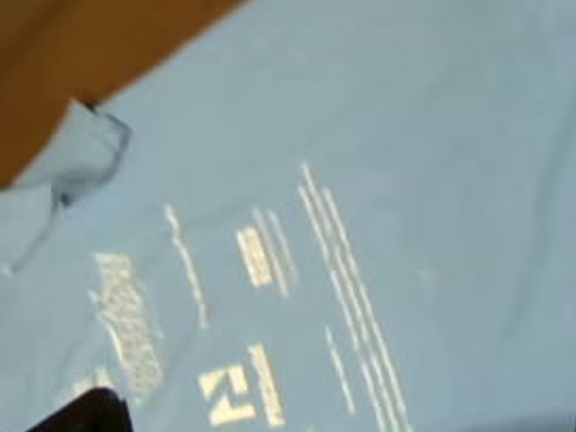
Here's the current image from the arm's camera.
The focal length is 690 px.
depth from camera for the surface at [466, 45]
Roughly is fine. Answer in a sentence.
Looking through the camera, the surface at [466, 45] is about 41 cm away.
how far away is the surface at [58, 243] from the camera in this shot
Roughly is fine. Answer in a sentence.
Measured from the camera, the surface at [58, 243] is 61 cm away.
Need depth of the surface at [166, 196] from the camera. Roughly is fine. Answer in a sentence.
In this image, the depth of the surface at [166, 196] is roughly 54 cm.
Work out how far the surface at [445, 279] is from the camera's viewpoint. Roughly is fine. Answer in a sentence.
The camera's distance to the surface at [445, 279] comes out to 41 cm.
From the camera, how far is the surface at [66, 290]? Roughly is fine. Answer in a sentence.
In this image, the depth of the surface at [66, 290] is roughly 61 cm.
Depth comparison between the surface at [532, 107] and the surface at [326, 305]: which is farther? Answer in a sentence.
Ranking the surface at [532, 107] and the surface at [326, 305] by depth, the farther comes out as the surface at [326, 305].
